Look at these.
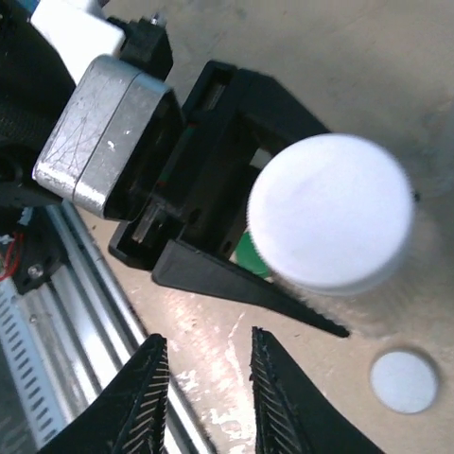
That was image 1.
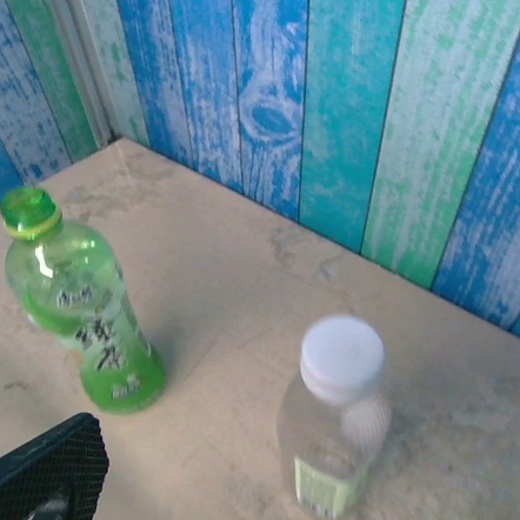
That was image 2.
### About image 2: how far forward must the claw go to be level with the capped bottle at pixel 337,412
Close to 0.097 metres.

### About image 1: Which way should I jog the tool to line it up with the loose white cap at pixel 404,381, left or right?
From what I can see, right.

